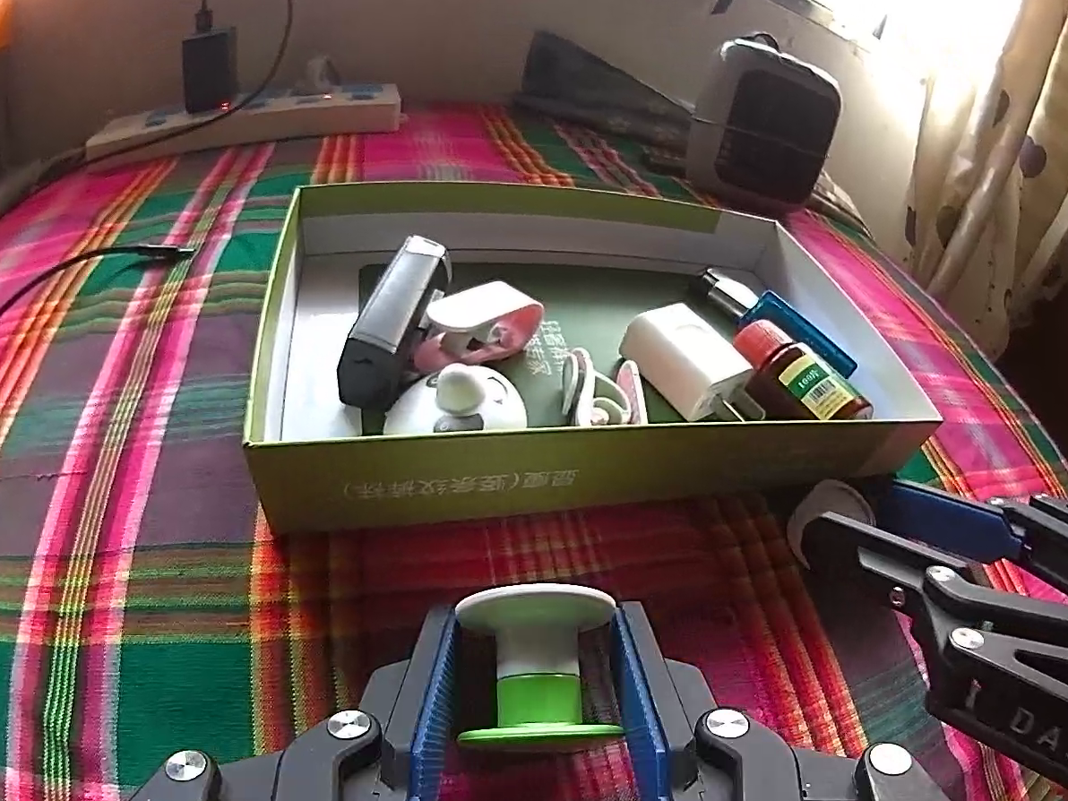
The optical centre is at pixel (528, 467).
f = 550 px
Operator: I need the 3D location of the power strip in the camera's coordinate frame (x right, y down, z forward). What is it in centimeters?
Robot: -20.8, -25.8, 30.3
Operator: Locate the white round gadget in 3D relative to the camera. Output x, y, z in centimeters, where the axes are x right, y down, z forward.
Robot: -1.9, -2.0, 14.2
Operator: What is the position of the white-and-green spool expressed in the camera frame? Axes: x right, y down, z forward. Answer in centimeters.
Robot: 0.1, 3.8, 10.4
